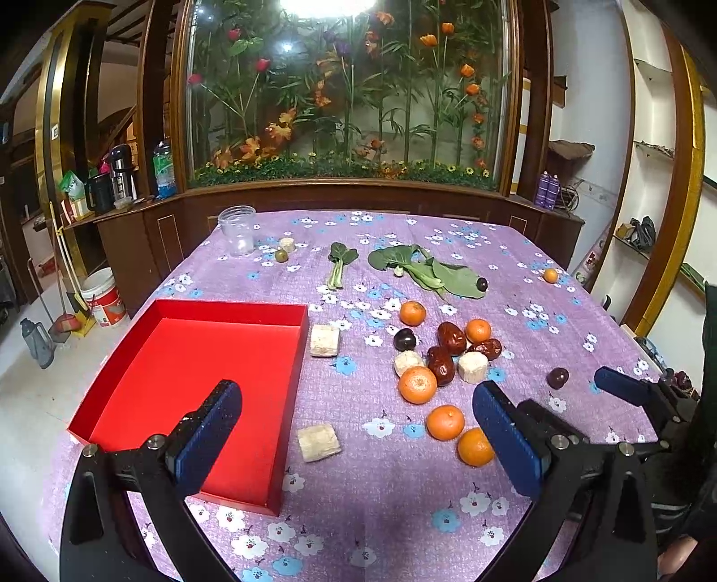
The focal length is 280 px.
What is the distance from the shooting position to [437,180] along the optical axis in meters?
1.333

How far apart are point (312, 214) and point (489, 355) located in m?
0.575

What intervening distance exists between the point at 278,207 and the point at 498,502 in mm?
1399

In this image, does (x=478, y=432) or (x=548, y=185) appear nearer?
(x=478, y=432)

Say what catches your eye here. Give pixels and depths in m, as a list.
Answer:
- red tray (187,371): 0.265 m

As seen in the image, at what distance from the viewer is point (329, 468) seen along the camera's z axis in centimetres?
19.7

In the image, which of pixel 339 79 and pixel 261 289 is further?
pixel 339 79

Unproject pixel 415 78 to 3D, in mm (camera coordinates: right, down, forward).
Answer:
(296, -1142, 1039)

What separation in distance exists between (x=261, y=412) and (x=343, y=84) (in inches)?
55.26

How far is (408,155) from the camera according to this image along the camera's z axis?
1.290m

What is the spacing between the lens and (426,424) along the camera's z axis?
23.5 centimetres

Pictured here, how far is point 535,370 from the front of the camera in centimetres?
29.0

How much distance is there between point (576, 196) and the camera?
126.8 cm

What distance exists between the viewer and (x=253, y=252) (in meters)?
0.523

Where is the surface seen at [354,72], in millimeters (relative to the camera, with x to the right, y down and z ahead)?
(-17, -1114, 996)

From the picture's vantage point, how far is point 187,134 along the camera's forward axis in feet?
3.460

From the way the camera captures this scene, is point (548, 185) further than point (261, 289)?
Yes

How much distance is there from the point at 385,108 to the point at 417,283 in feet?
3.856
